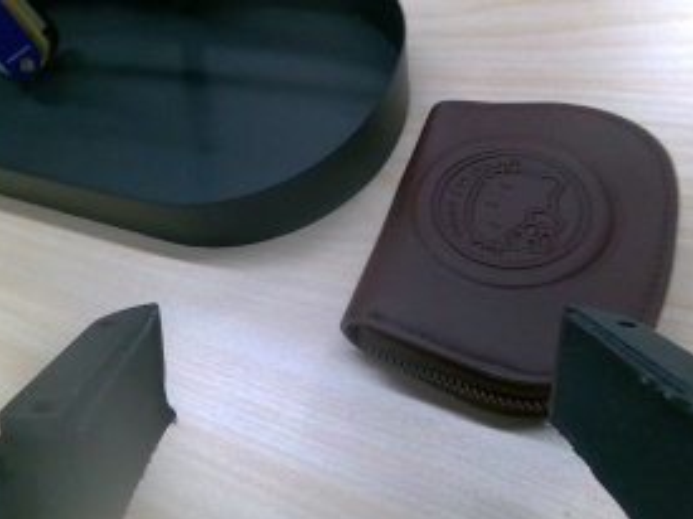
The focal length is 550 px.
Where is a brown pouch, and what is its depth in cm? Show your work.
Location: (530, 230)
Endpoints: (397, 197), (659, 308)
Span in the image = √((659 − 397)² + (308 − 197)²) = 285 px
Actual span ≈ 8.4 cm
Depth = focal length × actual span / span in the image = 550 × 8.4 / 285 = 16.2 cm
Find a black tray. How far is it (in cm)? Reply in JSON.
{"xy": [205, 124], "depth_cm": 26.0}
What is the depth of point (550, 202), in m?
0.171
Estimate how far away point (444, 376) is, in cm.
16.3
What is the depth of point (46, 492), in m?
0.067
